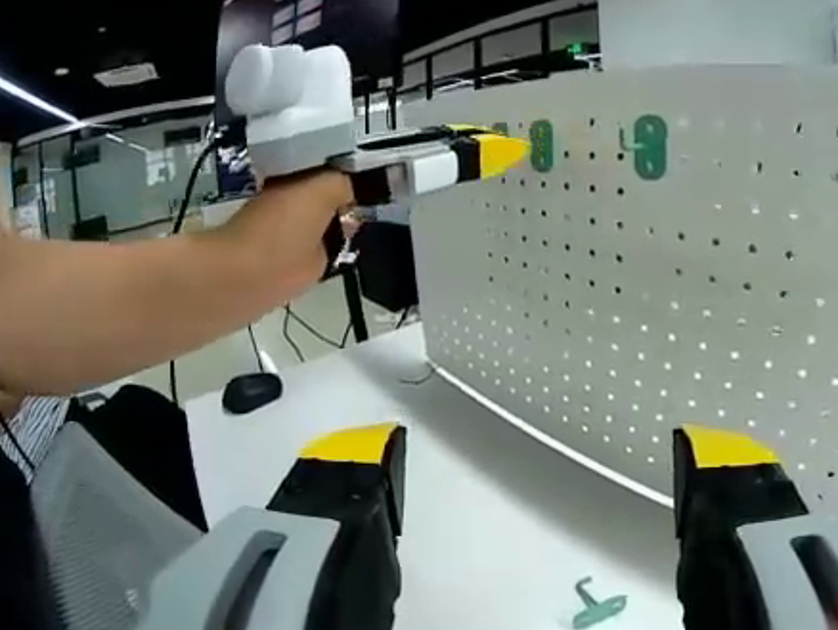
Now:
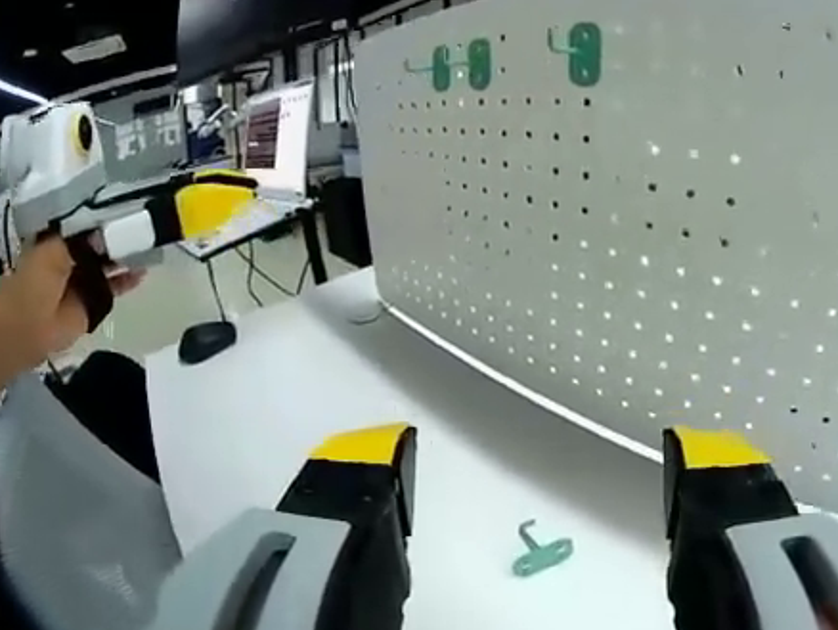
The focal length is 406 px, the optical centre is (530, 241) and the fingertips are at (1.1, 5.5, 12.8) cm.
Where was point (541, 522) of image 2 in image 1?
[598, 580]
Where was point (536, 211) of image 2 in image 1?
[597, 293]
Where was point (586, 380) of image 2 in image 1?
[639, 449]
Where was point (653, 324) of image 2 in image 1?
[705, 402]
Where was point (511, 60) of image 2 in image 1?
[574, 145]
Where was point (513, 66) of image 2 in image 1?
[576, 151]
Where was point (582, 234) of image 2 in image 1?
[639, 317]
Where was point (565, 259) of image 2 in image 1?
[622, 339]
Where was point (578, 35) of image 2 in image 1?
[643, 128]
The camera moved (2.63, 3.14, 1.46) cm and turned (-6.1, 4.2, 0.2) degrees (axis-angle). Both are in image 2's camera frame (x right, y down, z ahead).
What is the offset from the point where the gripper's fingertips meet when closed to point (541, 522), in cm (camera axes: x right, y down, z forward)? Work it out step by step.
In image 1: (598, 580)
Lens distortion: too large to triangulate
Depth by eye ≈ 25.0 cm
Right of the camera ≈ 0.8 cm
Down from the camera ≈ 21.0 cm
Offset = (right, down, depth) - fingertips = (0.8, 21.0, 25.0) - (1.1, 5.5, 12.8) = (-0.3, 15.5, 12.2) cm
Between the fingers? no
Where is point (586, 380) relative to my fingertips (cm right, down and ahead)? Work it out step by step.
In image 1: (639, 449)
Lens distortion: too large to triangulate
Depth by eye ≈ 33.1 cm
Right of the camera ≈ 4.8 cm
Down from the camera ≈ 11.9 cm
Offset = (right, down, depth) - fingertips = (4.8, 11.9, 33.1) - (1.1, 5.5, 12.8) = (3.7, 6.4, 20.3) cm
Between the fingers? no
